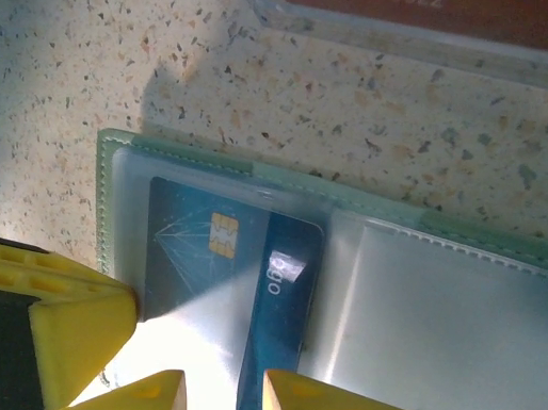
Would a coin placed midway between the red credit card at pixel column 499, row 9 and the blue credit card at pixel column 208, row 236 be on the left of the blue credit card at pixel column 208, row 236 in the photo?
no
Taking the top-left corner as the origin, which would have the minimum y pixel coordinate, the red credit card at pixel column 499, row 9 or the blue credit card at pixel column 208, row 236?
the red credit card
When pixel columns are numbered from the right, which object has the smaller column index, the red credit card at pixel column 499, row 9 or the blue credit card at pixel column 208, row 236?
the red credit card
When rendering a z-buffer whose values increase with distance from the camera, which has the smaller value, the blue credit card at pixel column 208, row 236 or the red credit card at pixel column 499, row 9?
the red credit card
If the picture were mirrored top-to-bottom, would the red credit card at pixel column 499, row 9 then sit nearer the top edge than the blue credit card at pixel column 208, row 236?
no
